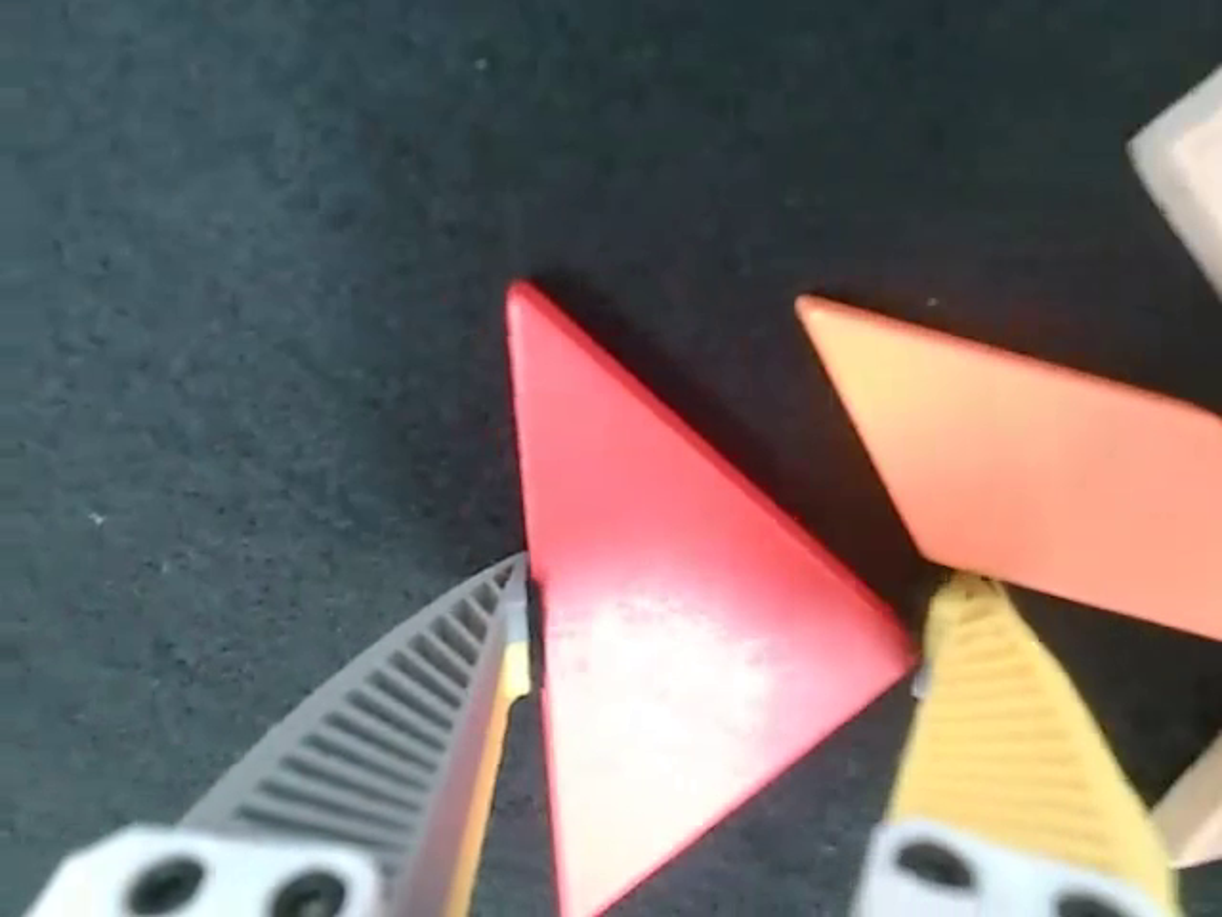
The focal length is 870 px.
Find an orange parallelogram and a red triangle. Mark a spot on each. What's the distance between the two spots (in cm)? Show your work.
Orange parallelogram: pixel (1051, 480), depth: about 10.3 cm
Red triangle: pixel (669, 652), depth: about 12.0 cm
Offset in the image plane: about 5.0 cm
Depth offset = 12.0 - 10.3 = 1.7 cm
Straight-line distance = sqrt(offset in the image plane^2 + depth offset^2) = sqrt(5.0^2 + 1.7^2) = 5.3 cm
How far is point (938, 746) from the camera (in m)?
0.092
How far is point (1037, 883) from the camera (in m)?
0.070
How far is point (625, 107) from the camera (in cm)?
9.2
